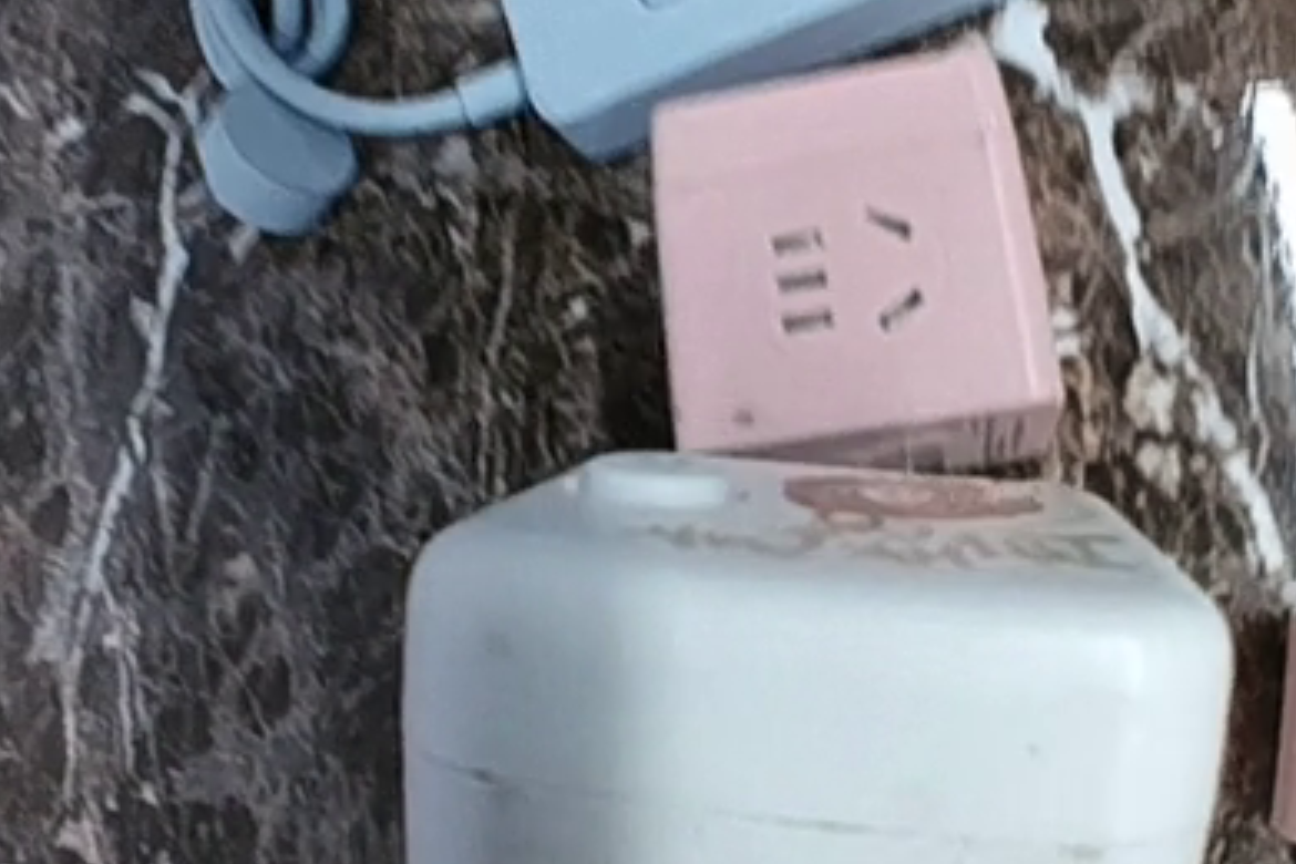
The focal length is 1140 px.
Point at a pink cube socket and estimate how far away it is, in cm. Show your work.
Position in the image: (845, 227)
Edges: (667, 308), (1034, 245)
Size in pixels = sqrt((1034 - 667)^2 + (308 - 245)^2) = 372 px
Actual size: about 5.7 cm
Distance from the camera = focal length * actual size / size in pixels = 1140 * 5.7 / 372 = 17.5 cm
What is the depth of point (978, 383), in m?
0.165
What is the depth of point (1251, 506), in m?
0.208
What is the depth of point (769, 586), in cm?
6.9
